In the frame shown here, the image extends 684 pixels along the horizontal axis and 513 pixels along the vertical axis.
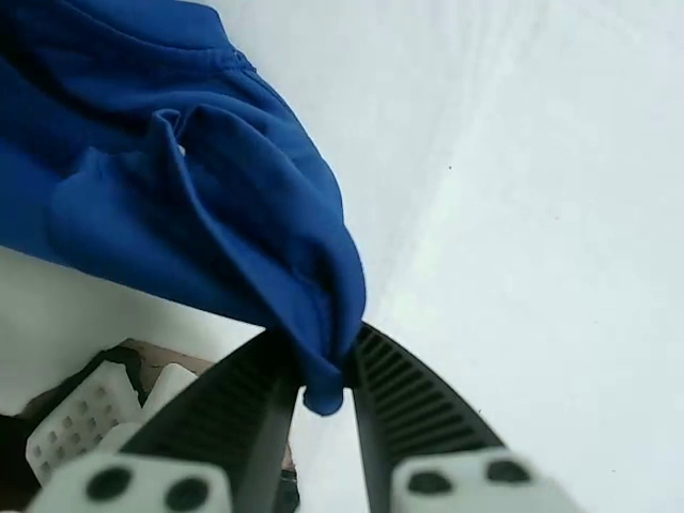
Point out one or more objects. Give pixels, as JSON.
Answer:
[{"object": "blue shirt", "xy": [215, 214]}]

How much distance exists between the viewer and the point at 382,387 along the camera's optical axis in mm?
105

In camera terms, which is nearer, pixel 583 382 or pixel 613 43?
pixel 613 43

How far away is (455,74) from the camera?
0.197 m

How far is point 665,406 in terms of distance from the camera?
25.1 cm

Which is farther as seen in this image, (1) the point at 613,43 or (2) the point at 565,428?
(2) the point at 565,428

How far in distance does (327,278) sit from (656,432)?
228 mm

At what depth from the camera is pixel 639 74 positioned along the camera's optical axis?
203 mm

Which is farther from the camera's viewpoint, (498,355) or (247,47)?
(498,355)

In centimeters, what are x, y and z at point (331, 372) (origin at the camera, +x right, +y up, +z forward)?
(-0.6, -2.9, 12.2)

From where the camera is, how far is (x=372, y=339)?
0.125m

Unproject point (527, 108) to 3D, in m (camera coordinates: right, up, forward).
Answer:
(0.073, 0.062, 0.203)

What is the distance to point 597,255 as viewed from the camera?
225 millimetres

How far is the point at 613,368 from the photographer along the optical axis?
9.55 inches

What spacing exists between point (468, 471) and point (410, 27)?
169mm

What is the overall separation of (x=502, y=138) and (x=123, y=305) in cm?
18.1

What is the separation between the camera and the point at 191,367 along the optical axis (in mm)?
223
